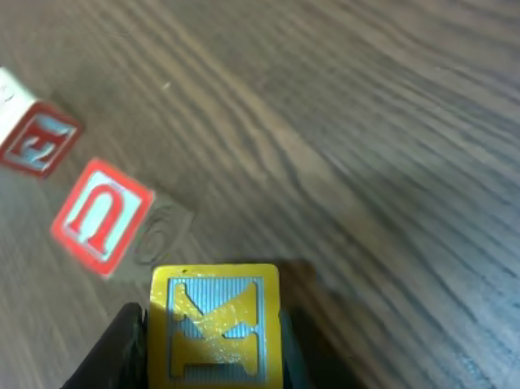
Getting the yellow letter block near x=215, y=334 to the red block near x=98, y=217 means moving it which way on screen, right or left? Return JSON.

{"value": "left"}

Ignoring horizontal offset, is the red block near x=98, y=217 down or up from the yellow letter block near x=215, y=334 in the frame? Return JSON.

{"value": "up"}

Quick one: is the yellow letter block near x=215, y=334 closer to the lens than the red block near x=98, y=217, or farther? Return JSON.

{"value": "closer"}

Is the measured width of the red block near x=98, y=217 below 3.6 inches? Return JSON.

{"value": true}

